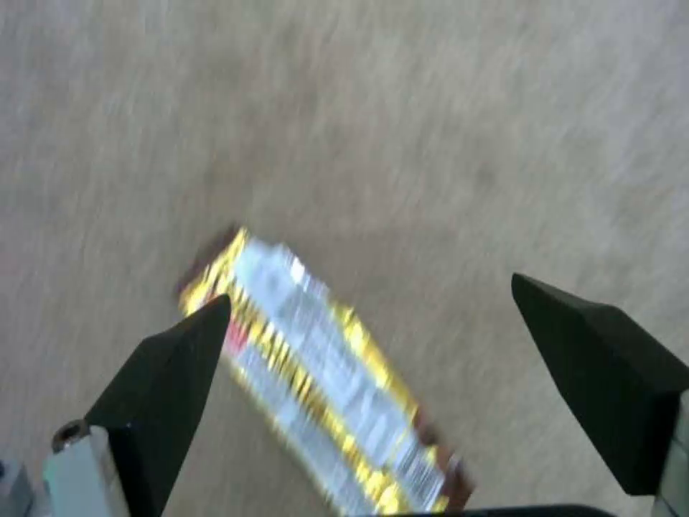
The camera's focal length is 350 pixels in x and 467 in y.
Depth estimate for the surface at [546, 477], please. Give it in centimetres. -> 24.3 cm
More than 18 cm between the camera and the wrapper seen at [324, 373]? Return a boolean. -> true
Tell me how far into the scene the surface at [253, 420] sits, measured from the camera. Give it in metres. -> 0.210 m
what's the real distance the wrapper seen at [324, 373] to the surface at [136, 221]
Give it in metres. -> 0.135 m
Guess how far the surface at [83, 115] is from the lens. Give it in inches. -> 8.6 in
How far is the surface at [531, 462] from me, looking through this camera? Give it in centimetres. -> 24.2 cm
